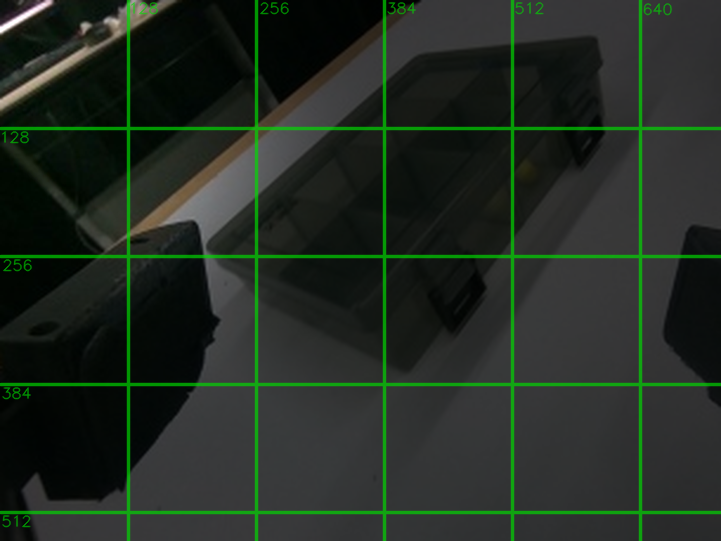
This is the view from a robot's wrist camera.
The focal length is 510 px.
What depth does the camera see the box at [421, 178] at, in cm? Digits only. 27.3
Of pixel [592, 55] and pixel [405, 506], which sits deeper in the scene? pixel [592, 55]
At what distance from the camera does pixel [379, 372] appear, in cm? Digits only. 22.7
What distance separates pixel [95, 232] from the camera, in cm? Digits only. 160.6
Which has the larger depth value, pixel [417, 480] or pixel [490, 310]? pixel [490, 310]
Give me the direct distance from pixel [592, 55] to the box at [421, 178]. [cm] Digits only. 10.7
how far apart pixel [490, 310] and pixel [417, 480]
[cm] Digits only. 7.9
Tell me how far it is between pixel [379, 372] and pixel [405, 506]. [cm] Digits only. 6.3
